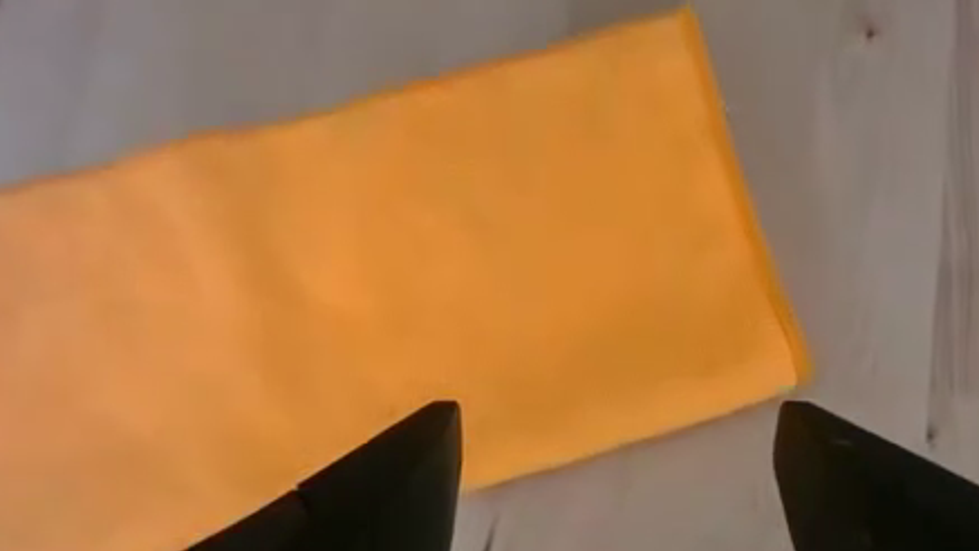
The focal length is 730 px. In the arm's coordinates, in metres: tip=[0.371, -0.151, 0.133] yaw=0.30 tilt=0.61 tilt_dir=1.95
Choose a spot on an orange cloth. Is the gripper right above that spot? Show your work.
Orange cloth: at (135, 332)
Spot straight below the gripper: (608, 476)
Gap right in the picture ≈ -0.173 m
Gap up in the picture ≈ 0.053 m
Picture right, in the arm's axes = (cos(yaw), sin(yaw)) = (cos(0.30), sin(0.30)) = (0.955, 0.296)
Picture up, in the arm's axes = (-sin(yaw), cos(yaw)) = (-0.296, 0.955)
Move = gap right * picture right + gap up * picture up = -0.173 * (0.955, 0.296) + 0.053 * (-0.296, 0.955) = (-0.181, -0.001) m
New position = tip + move = (0.371, -0.151) + (-0.181, -0.001) = (0.190, -0.152) m
Length of the move = sqrt((-0.181)^2 + (-0.001)^2) = 0.181 m
Lined up (within 0.02 m)? 0.181 >= 0.02, so no
